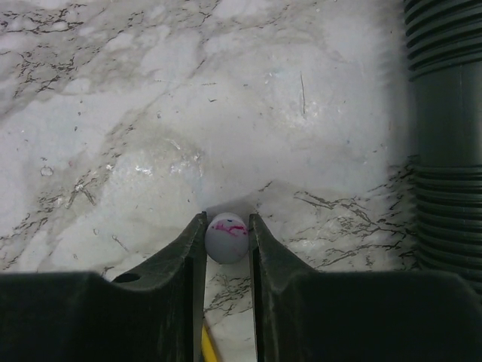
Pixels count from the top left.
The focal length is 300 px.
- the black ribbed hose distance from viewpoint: 111 mm
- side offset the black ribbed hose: 82 mm to the right
